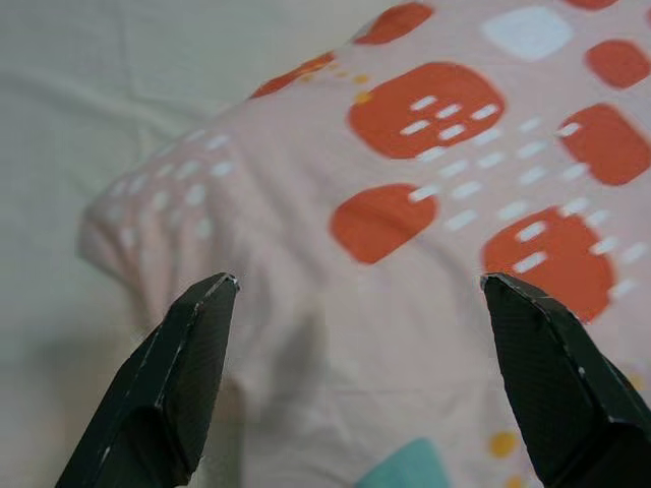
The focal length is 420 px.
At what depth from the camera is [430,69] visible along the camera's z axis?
0.27 metres

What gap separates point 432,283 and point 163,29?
1.548 ft

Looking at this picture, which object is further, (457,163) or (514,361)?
(457,163)

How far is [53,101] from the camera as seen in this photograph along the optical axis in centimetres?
45.4

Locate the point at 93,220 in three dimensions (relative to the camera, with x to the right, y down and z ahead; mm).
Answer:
(-172, -18, 300)

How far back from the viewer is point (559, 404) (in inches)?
2.96

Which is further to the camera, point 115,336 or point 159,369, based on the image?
point 115,336

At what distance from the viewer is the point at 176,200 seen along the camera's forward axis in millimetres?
258

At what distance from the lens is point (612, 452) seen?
0.07m

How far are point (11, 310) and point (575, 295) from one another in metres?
0.43

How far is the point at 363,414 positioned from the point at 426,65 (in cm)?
22.0

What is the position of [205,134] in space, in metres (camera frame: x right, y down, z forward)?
(-0.081, -0.073, 0.272)

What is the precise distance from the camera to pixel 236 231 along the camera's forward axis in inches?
9.25

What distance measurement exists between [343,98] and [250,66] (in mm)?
254

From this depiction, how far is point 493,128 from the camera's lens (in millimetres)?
251

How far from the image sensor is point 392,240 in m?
0.22

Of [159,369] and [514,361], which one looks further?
[514,361]

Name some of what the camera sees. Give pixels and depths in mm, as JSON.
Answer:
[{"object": "pink cover", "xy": [407, 255], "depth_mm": 219}]
